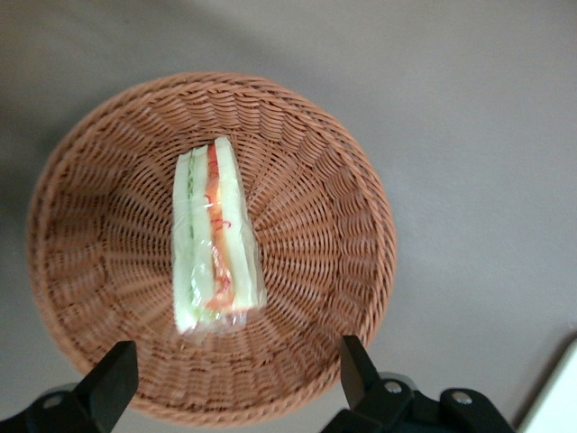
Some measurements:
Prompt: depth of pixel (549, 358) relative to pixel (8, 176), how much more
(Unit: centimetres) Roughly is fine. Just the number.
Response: 7

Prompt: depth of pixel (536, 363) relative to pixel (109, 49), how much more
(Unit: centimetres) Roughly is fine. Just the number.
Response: 8

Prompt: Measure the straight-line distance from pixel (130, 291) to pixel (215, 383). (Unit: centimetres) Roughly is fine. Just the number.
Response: 12

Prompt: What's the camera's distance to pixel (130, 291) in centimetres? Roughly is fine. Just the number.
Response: 32

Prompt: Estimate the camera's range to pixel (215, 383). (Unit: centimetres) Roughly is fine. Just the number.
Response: 32

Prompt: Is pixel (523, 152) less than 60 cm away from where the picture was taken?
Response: yep

